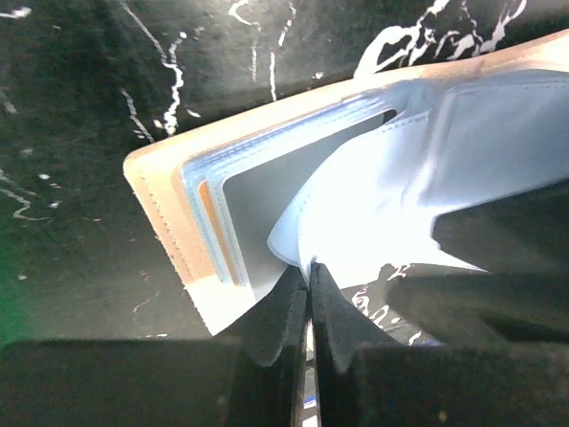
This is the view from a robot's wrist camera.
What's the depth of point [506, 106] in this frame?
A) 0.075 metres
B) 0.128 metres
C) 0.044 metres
B
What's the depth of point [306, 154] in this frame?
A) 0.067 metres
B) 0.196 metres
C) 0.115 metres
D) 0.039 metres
C
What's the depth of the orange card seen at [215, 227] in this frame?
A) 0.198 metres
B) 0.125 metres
B
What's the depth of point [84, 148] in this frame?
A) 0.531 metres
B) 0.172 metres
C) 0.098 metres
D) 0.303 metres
C
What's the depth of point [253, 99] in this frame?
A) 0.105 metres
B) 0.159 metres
A
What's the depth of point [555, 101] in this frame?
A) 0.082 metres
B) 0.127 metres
B
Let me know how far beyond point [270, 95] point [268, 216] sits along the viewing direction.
0.021 metres
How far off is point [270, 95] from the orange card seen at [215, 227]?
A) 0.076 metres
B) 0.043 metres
B
